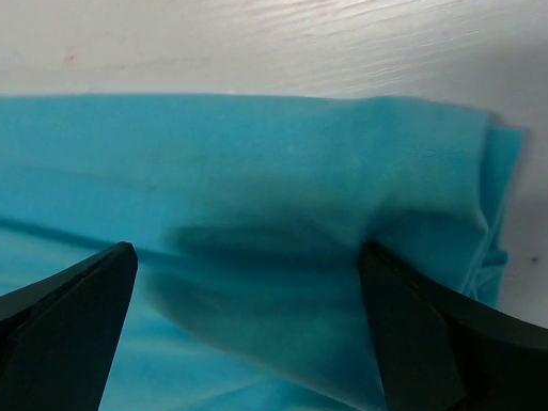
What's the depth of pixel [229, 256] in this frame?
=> 16 centimetres.
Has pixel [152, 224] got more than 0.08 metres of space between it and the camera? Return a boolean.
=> True
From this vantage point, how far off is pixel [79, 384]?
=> 10 centimetres.
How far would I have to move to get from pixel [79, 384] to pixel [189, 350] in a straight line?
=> 9 centimetres.
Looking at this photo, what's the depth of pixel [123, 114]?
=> 16 centimetres.
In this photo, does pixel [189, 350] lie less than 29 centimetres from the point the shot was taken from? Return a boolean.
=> True
